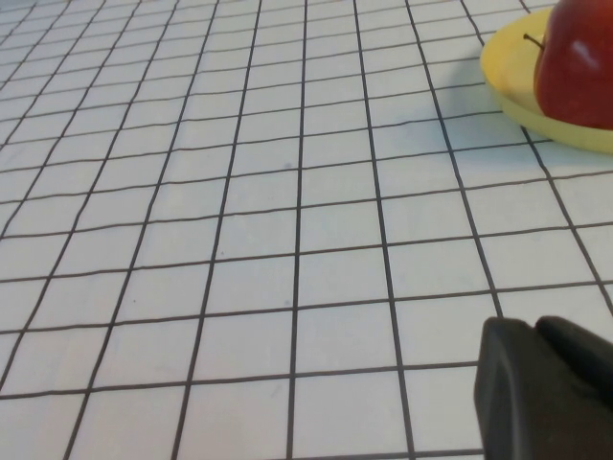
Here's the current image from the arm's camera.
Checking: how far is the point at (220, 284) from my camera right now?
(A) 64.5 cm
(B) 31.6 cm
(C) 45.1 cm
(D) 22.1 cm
(B)
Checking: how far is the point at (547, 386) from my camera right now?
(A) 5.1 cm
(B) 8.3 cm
(B)
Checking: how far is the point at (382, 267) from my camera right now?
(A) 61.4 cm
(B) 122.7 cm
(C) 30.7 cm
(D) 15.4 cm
(C)
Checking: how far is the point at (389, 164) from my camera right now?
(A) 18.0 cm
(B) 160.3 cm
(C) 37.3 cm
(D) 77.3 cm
(C)
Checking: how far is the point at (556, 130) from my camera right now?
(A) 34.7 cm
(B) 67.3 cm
(A)
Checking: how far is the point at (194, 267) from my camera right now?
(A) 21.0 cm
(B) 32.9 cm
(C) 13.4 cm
(B)
